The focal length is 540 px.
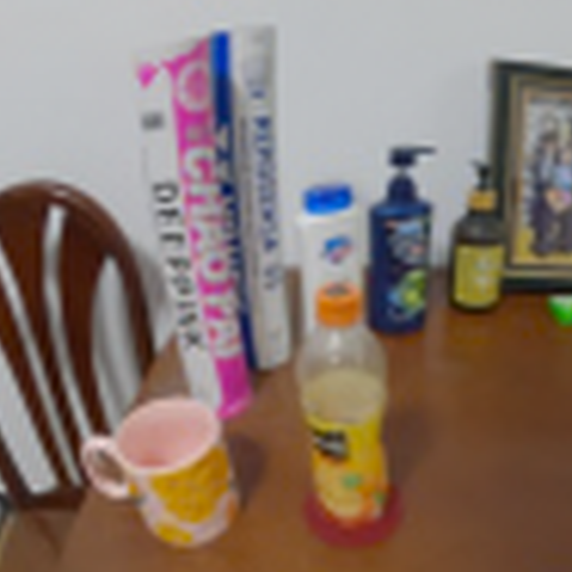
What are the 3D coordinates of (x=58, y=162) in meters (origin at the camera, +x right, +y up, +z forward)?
(-0.410, 0.228, 0.865)

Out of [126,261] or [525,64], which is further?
[126,261]

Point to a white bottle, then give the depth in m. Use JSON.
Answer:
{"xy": [329, 255], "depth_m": 0.612}

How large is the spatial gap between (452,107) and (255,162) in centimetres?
36.8

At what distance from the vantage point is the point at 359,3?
0.703 meters

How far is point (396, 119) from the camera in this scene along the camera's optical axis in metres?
0.777

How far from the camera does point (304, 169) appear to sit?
2.724ft

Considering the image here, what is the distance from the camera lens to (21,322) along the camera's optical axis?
0.838 metres

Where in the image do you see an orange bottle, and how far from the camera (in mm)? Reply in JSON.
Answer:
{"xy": [347, 415], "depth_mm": 349}

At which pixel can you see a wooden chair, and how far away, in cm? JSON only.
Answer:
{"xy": [46, 322], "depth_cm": 83.7}

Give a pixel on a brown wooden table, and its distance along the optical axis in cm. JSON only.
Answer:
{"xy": [507, 568], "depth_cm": 35.9}

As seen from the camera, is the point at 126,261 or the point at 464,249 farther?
the point at 126,261

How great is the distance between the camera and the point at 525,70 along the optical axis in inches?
26.50

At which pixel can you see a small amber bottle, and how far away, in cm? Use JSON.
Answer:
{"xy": [476, 249], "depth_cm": 67.7}

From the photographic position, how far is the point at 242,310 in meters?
0.628

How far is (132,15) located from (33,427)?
0.704m

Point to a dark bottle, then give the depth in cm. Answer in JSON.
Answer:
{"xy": [402, 242], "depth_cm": 63.4}

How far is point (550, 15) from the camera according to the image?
0.658m

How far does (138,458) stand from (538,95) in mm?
690

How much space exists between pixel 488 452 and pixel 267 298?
0.298 m

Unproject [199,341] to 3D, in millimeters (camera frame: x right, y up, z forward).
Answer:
(-87, -52, 533)

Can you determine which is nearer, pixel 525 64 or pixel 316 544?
pixel 316 544

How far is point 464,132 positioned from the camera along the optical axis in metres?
0.768
